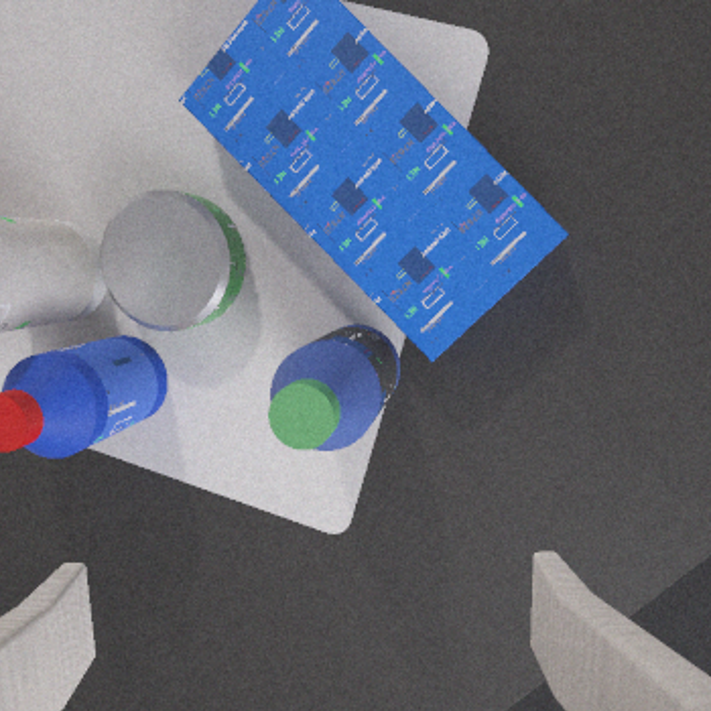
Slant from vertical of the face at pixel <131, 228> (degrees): 90
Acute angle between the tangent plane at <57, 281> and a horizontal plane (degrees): 90
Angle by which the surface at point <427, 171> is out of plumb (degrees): 90
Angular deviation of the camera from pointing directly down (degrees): 14
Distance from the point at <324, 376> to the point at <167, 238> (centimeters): 15.2
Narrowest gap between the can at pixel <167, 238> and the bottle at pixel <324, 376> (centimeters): 6.1
